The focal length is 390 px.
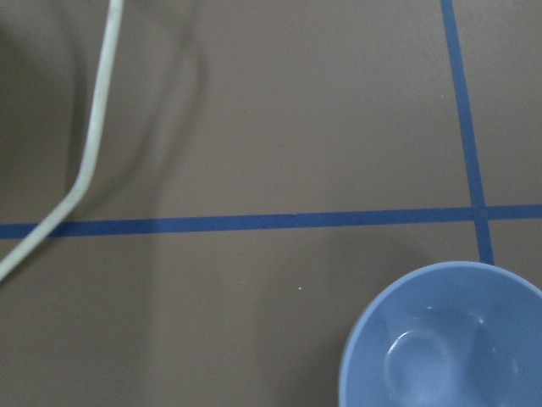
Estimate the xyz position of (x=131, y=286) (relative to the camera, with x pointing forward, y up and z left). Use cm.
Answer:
(25.2, -5.2, 8.9)

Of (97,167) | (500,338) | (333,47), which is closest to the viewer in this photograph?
(500,338)

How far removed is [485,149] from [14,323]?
1.119ft

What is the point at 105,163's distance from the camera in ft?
0.878

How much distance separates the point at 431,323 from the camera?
0.821 feet

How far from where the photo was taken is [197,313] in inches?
9.88

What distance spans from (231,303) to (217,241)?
0.135ft

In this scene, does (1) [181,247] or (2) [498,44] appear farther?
(2) [498,44]

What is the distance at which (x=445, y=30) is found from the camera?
1.019 ft

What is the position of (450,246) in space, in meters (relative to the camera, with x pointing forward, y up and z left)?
(0.272, -0.028, -0.124)

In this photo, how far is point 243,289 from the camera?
10.08 inches

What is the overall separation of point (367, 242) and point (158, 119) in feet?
0.552

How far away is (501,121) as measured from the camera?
11.67 inches

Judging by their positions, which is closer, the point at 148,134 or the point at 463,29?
the point at 148,134

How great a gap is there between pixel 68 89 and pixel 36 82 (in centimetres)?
2.3

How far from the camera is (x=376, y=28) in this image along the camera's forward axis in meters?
0.307

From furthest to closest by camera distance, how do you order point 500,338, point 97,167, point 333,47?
point 333,47 → point 97,167 → point 500,338

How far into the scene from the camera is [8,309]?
0.799ft

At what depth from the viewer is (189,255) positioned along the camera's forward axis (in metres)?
0.258

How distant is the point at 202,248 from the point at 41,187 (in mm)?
115

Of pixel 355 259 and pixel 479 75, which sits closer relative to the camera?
pixel 355 259

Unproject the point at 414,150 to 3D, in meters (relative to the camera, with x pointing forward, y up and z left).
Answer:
(0.286, 0.040, -0.104)

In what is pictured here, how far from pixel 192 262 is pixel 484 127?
0.235 m
